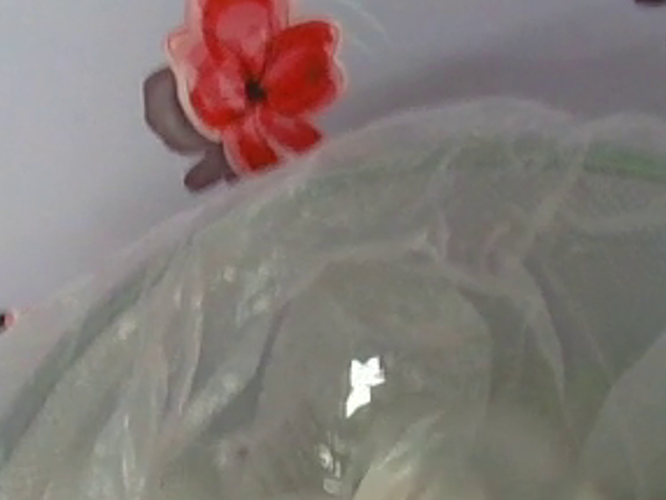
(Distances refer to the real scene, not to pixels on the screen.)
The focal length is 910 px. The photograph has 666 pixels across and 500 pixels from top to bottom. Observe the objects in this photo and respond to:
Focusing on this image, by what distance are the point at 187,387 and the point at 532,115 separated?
131 millimetres

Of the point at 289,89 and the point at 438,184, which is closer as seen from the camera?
the point at 438,184

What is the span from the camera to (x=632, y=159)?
0.258 m

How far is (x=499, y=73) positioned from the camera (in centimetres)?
40.9

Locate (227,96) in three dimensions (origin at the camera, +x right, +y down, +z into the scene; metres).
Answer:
(-0.046, -0.065, 0.397)

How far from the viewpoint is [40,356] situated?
234mm

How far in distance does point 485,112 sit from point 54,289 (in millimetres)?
274

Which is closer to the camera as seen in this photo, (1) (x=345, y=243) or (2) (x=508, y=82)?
(1) (x=345, y=243)

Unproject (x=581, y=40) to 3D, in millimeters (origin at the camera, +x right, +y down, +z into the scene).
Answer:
(104, -87, 403)

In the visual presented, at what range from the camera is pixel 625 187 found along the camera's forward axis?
0.861ft

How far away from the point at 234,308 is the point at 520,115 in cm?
10.4

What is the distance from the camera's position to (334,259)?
276mm

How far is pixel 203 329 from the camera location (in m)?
0.265

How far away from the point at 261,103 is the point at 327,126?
0.108 ft

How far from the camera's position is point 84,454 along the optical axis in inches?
8.80

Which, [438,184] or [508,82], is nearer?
[438,184]

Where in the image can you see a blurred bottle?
(464, 484)

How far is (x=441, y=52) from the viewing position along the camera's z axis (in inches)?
15.60
